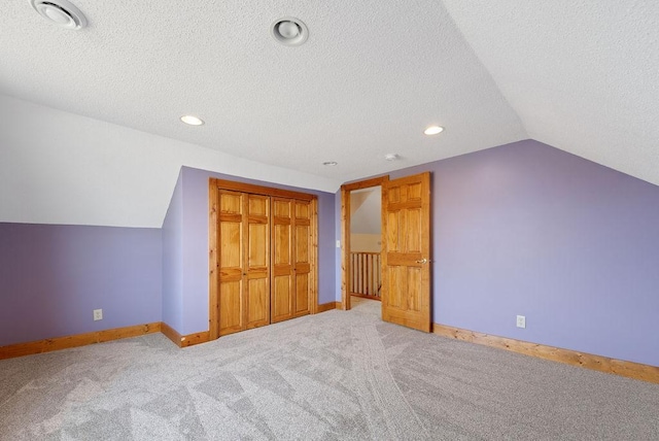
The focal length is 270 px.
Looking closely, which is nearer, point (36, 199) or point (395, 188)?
point (36, 199)

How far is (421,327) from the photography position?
3492 millimetres

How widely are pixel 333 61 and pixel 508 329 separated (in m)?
3.16

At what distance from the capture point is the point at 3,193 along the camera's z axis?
2.48 metres

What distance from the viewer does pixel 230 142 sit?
2.94 m

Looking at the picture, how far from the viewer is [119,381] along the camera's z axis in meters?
2.24

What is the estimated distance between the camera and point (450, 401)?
1.96 meters

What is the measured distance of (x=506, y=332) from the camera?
2920 millimetres

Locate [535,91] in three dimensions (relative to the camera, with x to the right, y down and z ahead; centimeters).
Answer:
(129, -81, 167)

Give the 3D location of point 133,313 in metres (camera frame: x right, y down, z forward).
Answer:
(-2.49, 1.18, 3.39)

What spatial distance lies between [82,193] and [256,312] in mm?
2416

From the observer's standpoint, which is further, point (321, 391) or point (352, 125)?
point (352, 125)

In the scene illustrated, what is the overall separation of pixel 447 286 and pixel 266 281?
2.46m

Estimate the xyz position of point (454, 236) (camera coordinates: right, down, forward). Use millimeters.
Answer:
(1575, 201, 3365)

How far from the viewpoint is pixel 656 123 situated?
1356 mm

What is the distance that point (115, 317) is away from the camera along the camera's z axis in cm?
327

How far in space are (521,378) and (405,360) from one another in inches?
38.0

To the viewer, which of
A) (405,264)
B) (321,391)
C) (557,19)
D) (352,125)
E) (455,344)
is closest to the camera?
(557,19)

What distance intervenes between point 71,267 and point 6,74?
211cm

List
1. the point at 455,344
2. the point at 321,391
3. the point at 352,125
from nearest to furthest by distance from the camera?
the point at 321,391 < the point at 352,125 < the point at 455,344

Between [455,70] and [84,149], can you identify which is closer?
[455,70]

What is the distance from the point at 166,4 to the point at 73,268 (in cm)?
320

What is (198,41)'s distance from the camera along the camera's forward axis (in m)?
1.42
